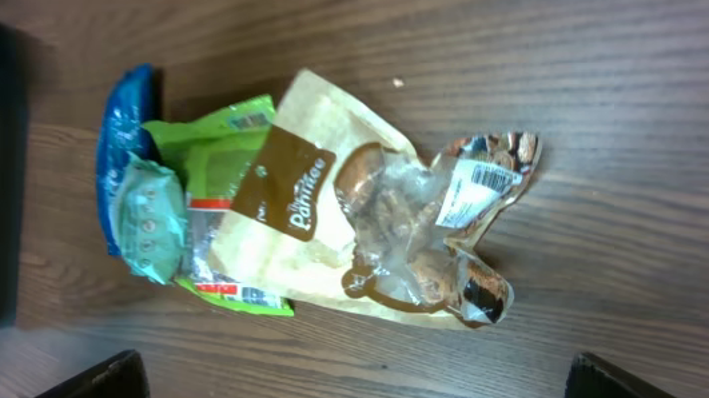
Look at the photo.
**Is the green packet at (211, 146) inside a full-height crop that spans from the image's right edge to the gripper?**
no

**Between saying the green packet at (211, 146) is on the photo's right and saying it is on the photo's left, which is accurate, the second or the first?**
the second

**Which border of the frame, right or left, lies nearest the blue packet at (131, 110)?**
left

